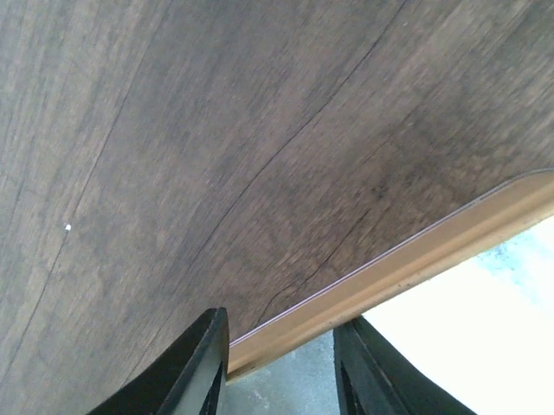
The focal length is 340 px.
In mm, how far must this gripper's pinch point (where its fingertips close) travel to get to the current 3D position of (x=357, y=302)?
23

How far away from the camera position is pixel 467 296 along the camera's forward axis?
4.66 inches

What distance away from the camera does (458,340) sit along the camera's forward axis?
120 millimetres

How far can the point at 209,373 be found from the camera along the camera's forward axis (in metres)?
0.07

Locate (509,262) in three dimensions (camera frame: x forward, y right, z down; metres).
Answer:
(0.113, 0.079, 0.019)

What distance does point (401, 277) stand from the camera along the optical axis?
8.9cm

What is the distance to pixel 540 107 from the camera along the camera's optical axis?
0.11 m

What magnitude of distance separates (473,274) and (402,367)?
0.07 metres

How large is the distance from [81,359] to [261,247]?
0.14m

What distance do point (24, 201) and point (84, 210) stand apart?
2.18 inches

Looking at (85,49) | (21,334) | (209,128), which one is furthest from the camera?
(21,334)

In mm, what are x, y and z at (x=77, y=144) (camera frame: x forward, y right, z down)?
(192, -113, -36)

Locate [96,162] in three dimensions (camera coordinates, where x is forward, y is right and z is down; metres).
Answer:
(0.186, -0.099, -0.025)

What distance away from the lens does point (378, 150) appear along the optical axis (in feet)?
0.42

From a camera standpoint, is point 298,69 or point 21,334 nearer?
point 298,69

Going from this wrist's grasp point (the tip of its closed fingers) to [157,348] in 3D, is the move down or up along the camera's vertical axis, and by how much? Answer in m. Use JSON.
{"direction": "down", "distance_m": 0.040}

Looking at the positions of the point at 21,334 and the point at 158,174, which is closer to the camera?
the point at 158,174

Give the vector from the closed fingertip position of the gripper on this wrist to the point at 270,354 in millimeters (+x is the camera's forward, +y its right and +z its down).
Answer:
(5, -3, 9)

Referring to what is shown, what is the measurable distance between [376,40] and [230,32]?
6.4 centimetres

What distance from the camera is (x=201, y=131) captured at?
0.16m

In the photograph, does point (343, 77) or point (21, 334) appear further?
point (21, 334)

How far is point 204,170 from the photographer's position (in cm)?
15.9

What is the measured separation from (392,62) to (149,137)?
0.12 m

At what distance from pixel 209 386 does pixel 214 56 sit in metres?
0.14

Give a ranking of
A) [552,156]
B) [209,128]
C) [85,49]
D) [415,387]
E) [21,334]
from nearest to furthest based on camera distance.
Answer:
1. [415,387]
2. [552,156]
3. [209,128]
4. [85,49]
5. [21,334]

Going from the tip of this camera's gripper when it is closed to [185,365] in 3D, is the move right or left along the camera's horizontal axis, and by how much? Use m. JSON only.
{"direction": "left", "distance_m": 0.018}

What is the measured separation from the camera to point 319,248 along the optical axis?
13.9cm
